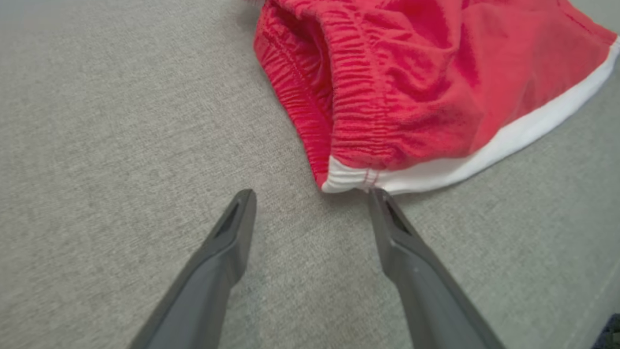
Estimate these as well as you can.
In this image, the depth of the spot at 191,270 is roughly 2.8 inches.
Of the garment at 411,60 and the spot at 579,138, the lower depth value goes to the garment at 411,60.
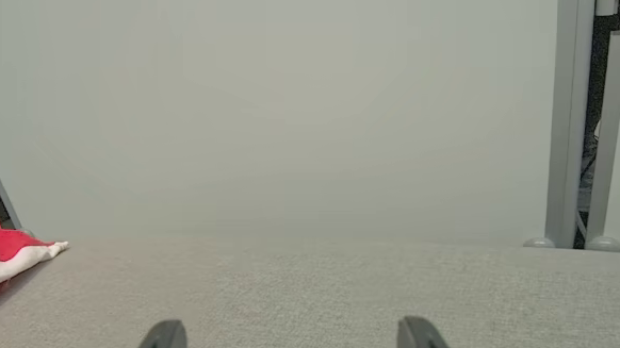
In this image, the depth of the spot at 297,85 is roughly 27.0 inches.
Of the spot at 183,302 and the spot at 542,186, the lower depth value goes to the spot at 183,302.
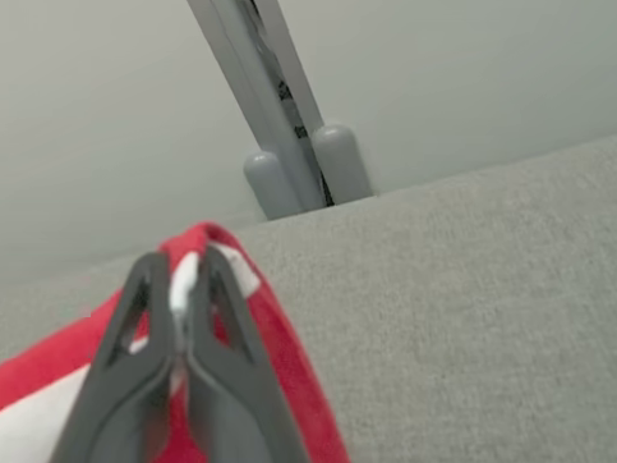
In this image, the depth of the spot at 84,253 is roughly 26.9 inches.
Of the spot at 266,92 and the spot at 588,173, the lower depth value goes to the spot at 588,173.
